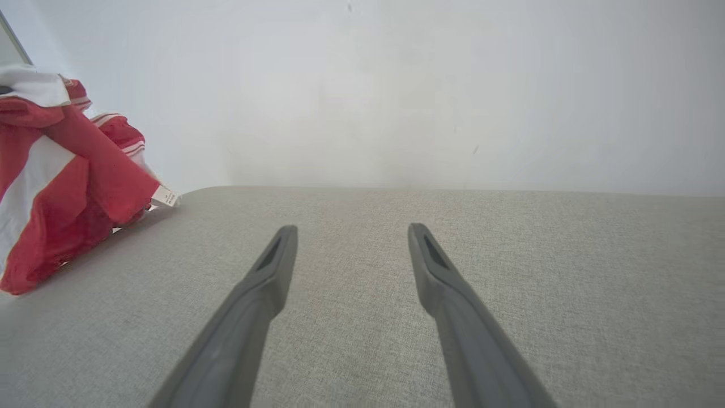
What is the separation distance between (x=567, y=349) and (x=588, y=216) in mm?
162

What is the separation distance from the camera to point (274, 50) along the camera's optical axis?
1.716 feet

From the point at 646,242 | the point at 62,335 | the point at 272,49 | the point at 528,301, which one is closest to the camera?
the point at 528,301

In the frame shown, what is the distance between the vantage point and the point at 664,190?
0.394 meters

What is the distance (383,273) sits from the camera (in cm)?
23.9

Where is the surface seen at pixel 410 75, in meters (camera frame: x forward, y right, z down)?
(0.455, 0.078, -0.249)

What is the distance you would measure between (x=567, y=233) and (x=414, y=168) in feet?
1.086

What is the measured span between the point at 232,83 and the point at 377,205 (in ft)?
1.587

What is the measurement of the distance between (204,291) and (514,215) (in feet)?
1.044

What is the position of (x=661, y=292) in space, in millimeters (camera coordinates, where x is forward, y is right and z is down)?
(175, 198, 44)

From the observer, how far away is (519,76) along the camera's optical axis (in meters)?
0.398

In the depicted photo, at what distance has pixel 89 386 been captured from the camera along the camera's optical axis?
20.9 cm

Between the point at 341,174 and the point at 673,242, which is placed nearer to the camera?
the point at 673,242

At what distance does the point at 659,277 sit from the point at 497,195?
0.557 feet

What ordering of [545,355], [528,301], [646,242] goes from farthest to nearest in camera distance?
[646,242] > [528,301] > [545,355]

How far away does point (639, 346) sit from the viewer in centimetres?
15.0

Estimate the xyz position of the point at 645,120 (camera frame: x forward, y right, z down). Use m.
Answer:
(0.364, 0.390, -0.146)

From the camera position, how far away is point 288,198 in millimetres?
432

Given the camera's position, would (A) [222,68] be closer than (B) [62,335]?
No

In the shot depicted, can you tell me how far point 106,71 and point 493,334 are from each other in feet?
3.641

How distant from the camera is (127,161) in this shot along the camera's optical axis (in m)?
0.414

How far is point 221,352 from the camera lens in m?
0.063

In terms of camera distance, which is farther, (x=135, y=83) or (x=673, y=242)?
(x=135, y=83)
